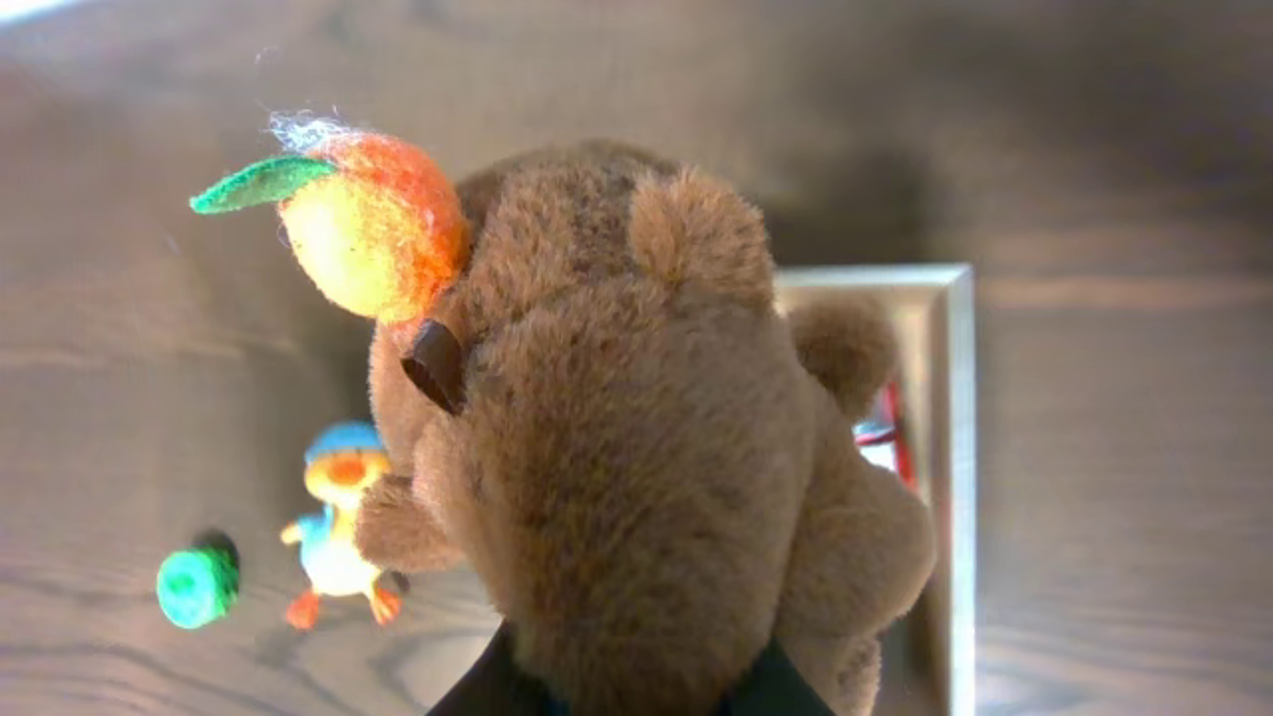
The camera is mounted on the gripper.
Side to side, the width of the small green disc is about 5.5 cm.
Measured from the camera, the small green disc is 46.1 cm away.
